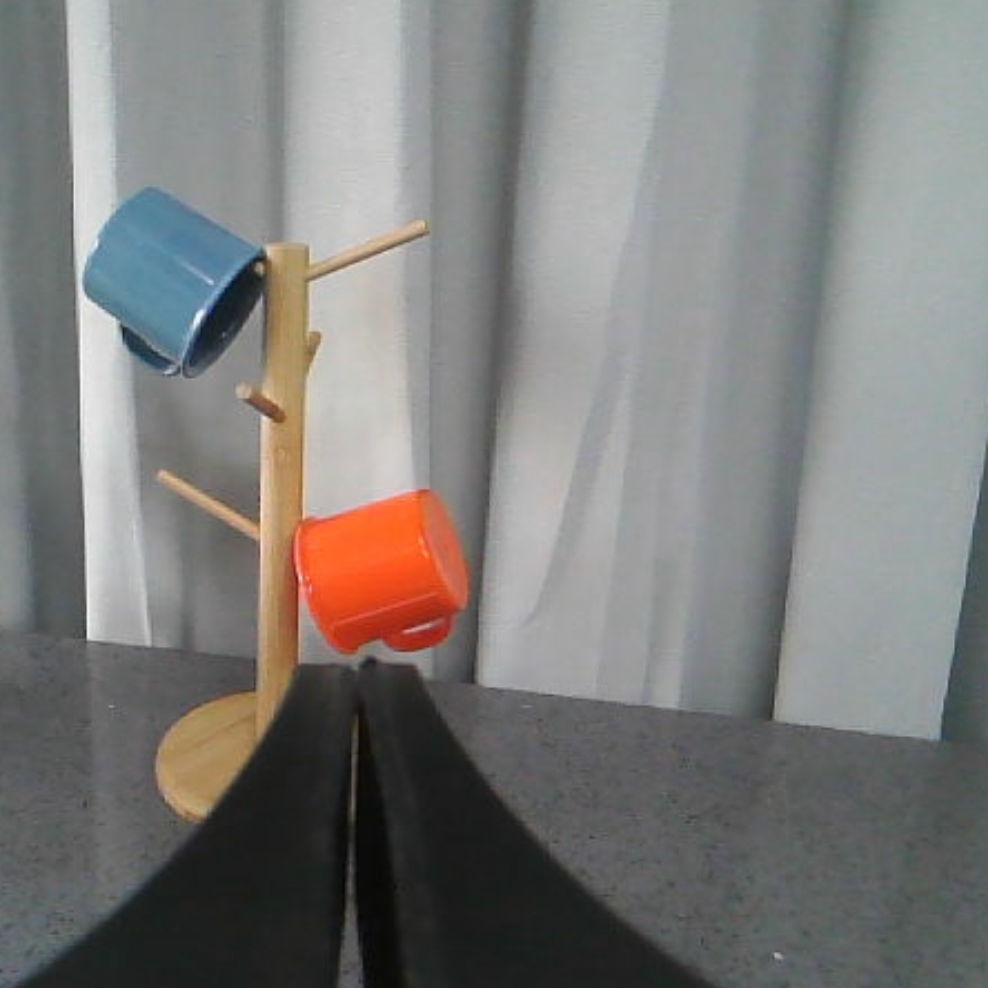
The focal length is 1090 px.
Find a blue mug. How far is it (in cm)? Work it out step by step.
Pixel: (183, 283)
Opposite edges: (98, 245), (239, 326)
Apparent size = √((239 - 98)² + (326 - 245)²) = 163 px
True size ≈ 7.9 cm
Distance = focal length × true size / apparent size = 1090 × 7.9 / 163 = 52.8 cm
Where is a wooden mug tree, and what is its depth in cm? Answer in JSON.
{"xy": [212, 739], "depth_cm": 62.2}
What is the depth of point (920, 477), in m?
0.609
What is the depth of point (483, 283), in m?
0.653
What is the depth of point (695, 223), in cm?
59.8
